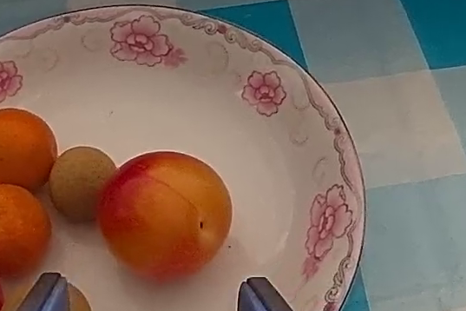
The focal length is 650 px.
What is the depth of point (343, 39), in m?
0.289
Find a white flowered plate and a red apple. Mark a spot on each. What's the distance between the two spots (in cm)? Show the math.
White flowered plate: at (126, 83), depth ≈ 27.4 cm
Red apple: at (165, 209), depth ≈ 19.9 cm
Offset across the image ≈ 4.8 cm
Depth offset = 27.4 - 19.9 = 7.5 cm
Straight-line distance = sqrt(offset across the image^2 + depth offset^2) = sqrt(4.8^2 + 7.5^2) = 8.9 cm
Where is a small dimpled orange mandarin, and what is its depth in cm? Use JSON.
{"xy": [10, 142], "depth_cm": 23.3}
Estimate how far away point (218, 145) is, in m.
0.253
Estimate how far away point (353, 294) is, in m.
0.217
